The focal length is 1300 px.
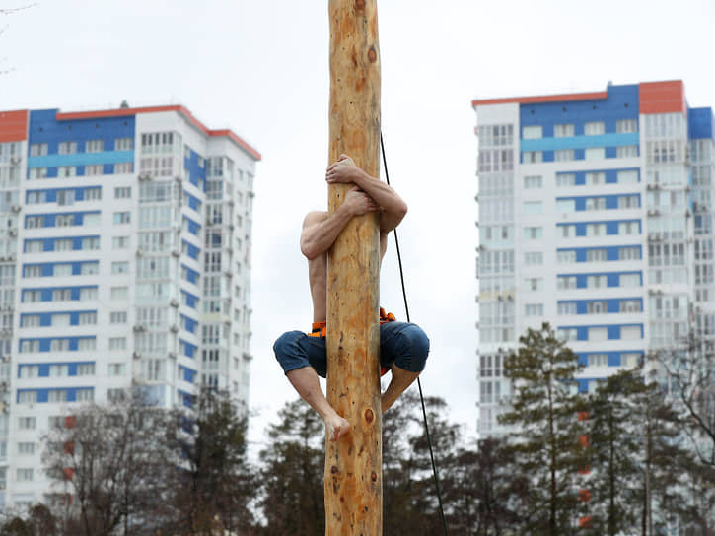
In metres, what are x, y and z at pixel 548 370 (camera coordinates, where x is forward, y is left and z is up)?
(54.38, -8.01, -4.32)

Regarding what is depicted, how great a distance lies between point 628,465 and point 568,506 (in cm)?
453

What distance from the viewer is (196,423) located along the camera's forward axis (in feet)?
199

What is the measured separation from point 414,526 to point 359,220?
149ft

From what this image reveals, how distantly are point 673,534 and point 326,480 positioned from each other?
7675 centimetres

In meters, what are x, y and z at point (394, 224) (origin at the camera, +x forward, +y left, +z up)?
(6.91, -0.20, 0.23)

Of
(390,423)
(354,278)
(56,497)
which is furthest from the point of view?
(56,497)

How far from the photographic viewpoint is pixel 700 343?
51.5 m

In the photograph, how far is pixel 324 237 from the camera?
671 centimetres

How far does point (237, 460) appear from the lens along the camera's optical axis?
59442 mm

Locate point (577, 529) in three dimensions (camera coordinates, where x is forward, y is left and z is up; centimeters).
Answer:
(5032, -852, -1015)

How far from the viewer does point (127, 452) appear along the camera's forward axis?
60916 mm

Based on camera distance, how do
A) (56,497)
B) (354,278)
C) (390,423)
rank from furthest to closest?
(56,497) → (390,423) → (354,278)

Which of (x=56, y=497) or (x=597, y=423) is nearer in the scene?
(x=597, y=423)

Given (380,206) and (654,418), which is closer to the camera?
(380,206)

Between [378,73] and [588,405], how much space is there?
161 feet

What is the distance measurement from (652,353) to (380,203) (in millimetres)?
68529

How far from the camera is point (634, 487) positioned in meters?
57.5

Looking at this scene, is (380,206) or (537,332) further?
(537,332)

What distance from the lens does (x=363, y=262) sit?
6.71 metres

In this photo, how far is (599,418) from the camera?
55051mm

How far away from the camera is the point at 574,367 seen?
54765 mm

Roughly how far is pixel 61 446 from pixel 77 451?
321 cm
